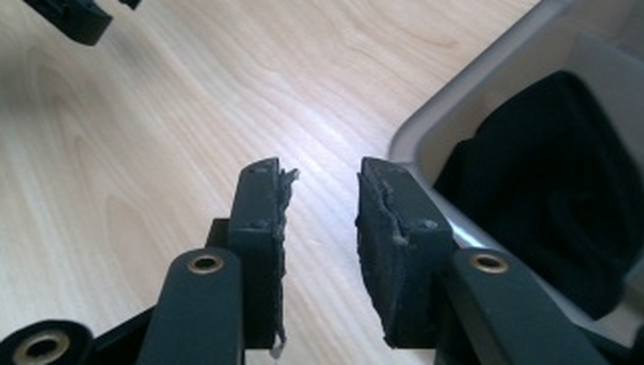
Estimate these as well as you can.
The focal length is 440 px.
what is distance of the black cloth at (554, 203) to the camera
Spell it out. Seventeen centimetres
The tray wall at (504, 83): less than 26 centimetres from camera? Yes
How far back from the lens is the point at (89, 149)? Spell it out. Twenty-seven centimetres
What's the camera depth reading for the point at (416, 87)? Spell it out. Twenty-six centimetres
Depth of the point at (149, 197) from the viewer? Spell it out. Twenty-five centimetres
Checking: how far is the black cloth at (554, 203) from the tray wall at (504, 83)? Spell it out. Five centimetres
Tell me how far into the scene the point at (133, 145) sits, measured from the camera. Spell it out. Twenty-seven centimetres
